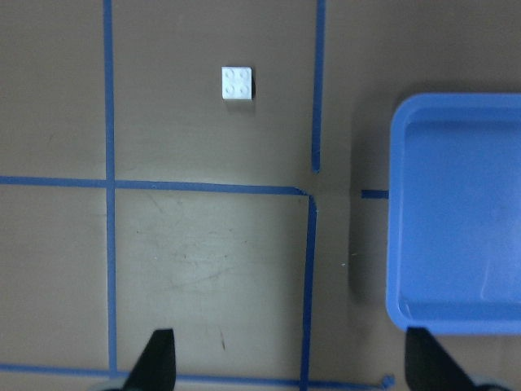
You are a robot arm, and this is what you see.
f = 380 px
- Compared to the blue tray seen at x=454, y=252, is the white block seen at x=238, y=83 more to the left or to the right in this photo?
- Left.
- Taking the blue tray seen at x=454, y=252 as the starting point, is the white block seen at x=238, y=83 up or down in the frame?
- Up.
